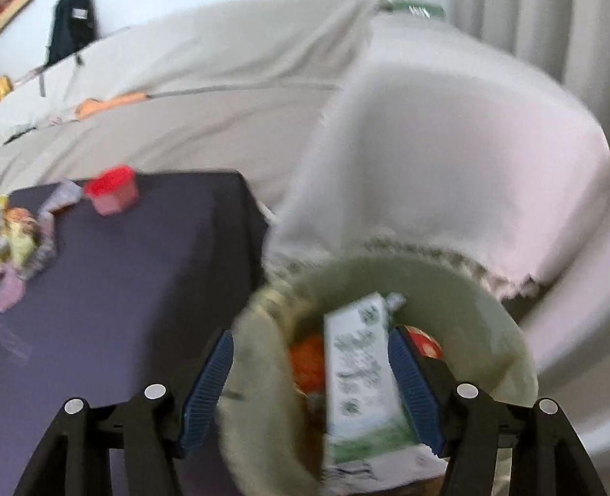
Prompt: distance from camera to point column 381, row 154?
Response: Around 251 millimeters.

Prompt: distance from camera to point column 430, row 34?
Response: Around 330 millimeters.

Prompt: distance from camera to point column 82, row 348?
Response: Around 179 millimeters.

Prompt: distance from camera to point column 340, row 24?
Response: Around 623 millimeters.

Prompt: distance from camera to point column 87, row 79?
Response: Around 803 millimeters.

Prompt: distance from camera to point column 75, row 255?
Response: Around 257 millimeters.

